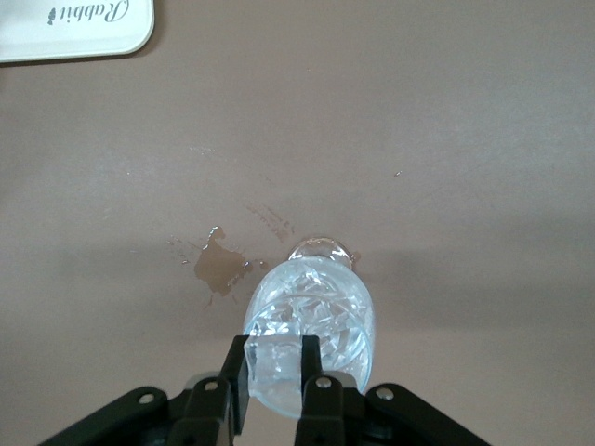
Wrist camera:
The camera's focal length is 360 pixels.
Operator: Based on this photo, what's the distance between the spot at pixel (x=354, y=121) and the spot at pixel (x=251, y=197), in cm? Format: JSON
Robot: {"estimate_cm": 12.6}
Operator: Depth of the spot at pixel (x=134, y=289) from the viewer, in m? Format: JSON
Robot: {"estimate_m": 0.385}
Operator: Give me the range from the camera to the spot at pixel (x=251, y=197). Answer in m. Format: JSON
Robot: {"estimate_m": 0.364}
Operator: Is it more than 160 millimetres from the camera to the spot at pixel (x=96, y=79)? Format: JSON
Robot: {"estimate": true}
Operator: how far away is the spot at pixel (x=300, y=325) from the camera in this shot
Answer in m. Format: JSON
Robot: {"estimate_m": 0.172}
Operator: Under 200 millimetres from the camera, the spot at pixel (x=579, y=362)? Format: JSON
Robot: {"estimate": false}
